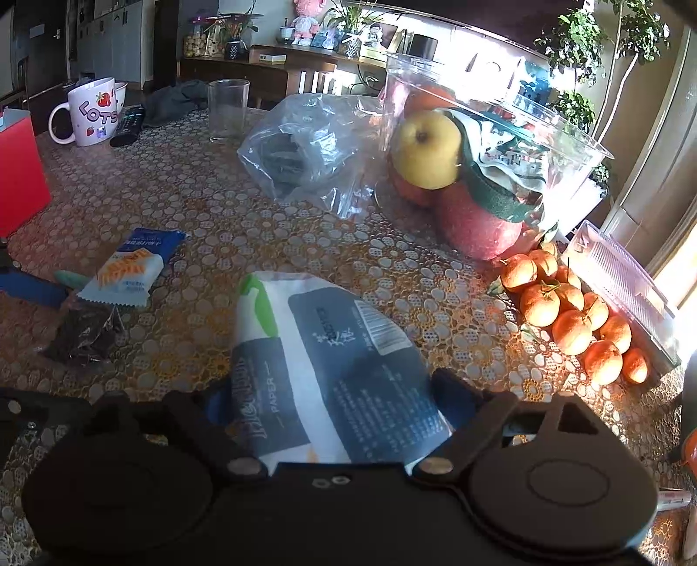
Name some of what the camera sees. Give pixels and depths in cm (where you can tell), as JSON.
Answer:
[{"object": "red box", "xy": [18, 174]}, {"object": "remote", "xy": [129, 126], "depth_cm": 35.1}, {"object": "mug", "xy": [94, 111], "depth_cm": 30.8}, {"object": "grey-and-white tissue pack", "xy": [323, 348], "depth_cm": 12.3}]

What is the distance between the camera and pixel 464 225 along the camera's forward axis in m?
0.255

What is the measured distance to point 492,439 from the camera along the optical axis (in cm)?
6.3

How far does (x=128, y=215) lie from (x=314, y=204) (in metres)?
0.176

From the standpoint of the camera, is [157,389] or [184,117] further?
[184,117]

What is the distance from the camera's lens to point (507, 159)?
0.835 ft

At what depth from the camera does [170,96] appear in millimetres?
389

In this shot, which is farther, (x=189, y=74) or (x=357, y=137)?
(x=189, y=74)

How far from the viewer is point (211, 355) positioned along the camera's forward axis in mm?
175

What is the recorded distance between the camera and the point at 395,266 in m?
0.255

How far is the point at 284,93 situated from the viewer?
1549 millimetres

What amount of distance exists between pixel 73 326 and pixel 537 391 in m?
0.301

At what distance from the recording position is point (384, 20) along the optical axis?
1271mm

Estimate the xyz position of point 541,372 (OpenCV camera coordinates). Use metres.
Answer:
(0.151, 0.057, 0.207)

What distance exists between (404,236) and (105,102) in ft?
1.528

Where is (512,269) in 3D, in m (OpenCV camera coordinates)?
(0.142, -0.024, 0.245)

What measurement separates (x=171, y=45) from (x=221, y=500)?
9.393 ft

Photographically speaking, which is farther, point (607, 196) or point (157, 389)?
point (607, 196)
